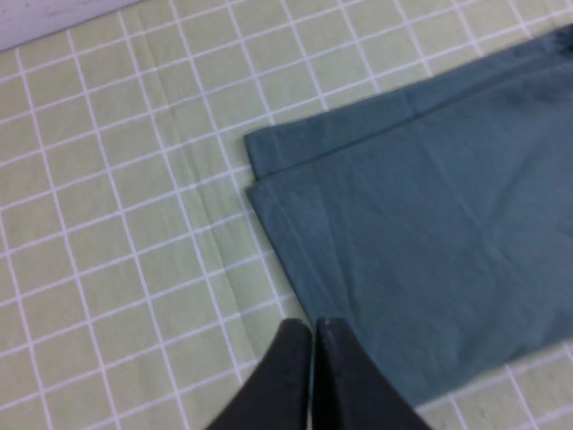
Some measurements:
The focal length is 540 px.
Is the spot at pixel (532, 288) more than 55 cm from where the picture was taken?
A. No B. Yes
A.
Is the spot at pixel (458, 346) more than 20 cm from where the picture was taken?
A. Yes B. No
A.
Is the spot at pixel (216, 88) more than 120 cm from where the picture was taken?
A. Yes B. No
B.
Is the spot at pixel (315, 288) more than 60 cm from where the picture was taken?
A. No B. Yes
A.
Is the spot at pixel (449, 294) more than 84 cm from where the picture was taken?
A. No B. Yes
A.
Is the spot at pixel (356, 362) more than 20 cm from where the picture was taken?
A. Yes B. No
B.
